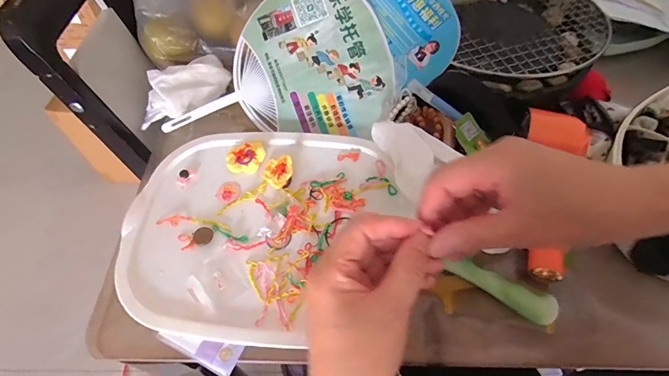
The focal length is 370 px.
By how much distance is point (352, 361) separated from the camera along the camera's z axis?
0.205 metres

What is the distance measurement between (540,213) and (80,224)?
1334mm

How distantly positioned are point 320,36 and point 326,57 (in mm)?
31

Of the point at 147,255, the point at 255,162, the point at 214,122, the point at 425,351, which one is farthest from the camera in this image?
the point at 214,122

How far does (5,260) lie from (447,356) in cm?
133.9

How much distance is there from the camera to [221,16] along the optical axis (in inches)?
21.19

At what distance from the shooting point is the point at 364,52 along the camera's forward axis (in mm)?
477

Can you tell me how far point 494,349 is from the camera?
14.23 inches

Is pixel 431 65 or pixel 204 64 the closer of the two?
pixel 431 65

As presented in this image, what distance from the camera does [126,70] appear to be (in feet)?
1.800

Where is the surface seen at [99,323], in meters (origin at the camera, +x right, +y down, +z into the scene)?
(-0.229, 0.132, 0.364)

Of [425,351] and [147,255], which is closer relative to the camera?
[425,351]

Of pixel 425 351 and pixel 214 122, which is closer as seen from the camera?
pixel 425 351

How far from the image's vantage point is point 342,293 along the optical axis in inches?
8.59

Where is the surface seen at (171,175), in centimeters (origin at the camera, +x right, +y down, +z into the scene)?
(-19.7, -1.5, 45.1)

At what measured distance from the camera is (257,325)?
0.357 meters

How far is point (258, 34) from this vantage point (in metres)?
0.496

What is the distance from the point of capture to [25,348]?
1.040 m

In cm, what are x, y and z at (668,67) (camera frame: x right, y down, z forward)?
(50.9, -18.4, 57.0)

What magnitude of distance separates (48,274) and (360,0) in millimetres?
1214

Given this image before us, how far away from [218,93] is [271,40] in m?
0.112

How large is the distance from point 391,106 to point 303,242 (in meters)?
0.200

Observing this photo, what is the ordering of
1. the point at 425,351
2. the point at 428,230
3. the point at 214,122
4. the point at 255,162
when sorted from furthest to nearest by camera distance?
the point at 214,122 > the point at 255,162 > the point at 425,351 > the point at 428,230
